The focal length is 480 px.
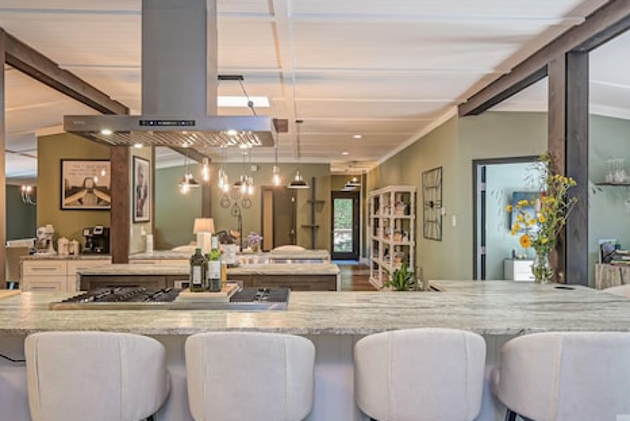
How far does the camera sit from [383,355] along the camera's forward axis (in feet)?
6.01

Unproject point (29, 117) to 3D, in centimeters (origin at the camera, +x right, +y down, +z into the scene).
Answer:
(-327, -107, 560)

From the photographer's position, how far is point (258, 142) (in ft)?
9.45

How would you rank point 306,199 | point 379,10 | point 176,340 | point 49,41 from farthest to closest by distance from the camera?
1. point 306,199
2. point 49,41
3. point 379,10
4. point 176,340

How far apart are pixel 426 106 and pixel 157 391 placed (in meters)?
4.50

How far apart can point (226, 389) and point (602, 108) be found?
5.18m

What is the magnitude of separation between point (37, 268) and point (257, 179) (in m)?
5.94

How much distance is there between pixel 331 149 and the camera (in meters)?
9.25

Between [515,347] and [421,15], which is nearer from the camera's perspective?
[515,347]

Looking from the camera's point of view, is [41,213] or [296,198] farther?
[296,198]

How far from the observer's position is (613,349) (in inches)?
69.3

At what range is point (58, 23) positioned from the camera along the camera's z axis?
3.18m

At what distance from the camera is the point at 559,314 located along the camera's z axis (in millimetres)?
2279

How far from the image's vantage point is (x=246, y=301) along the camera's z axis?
98.9 inches

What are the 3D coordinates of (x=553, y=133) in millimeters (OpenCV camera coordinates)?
(1723, -557, 3465)

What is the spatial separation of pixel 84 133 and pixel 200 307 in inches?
44.3

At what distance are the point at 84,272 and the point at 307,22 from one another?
2974mm

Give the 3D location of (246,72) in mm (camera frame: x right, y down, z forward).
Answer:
(-592, -1199, 4212)

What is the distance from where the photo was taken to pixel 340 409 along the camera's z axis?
7.68ft

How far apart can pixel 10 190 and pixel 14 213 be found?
78cm

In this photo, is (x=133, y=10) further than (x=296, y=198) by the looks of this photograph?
No

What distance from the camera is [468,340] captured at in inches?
71.0

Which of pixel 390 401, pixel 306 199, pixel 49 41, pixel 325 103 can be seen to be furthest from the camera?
pixel 306 199
